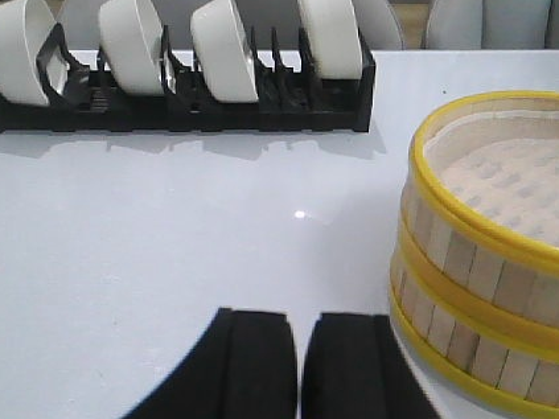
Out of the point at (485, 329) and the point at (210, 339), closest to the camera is the point at (210, 339).
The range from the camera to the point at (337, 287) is 50.4 cm.
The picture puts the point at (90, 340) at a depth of 45.1 cm.
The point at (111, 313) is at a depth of 47.2 cm.
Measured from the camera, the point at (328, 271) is 51.9 cm away.
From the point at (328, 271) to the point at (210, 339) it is 42.1 cm.
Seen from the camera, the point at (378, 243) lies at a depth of 55.2 cm.
